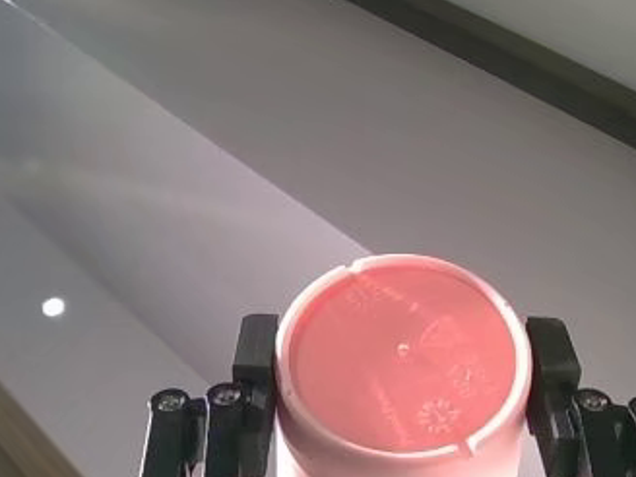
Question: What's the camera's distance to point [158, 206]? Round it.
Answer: It's roughly 107 centimeters from the lens.

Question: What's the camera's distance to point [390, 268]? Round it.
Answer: It's roughly 17 centimeters from the lens.

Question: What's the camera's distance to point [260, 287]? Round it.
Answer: It's roughly 96 centimeters from the lens.

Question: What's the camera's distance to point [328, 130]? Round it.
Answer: It's roughly 90 centimeters from the lens.

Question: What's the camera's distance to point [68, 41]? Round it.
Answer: It's roughly 102 centimeters from the lens.

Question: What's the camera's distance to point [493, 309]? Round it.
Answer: It's roughly 16 centimeters from the lens.

